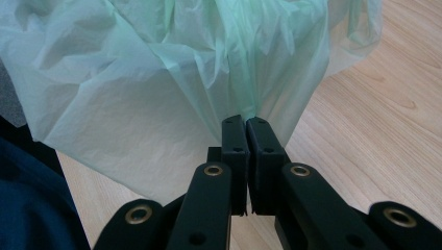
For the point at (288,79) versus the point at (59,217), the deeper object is the point at (59,217).
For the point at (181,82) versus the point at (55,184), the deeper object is the point at (55,184).
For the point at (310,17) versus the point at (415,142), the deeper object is the point at (415,142).
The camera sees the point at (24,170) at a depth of 295 mm.
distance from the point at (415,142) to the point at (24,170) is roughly 460 mm
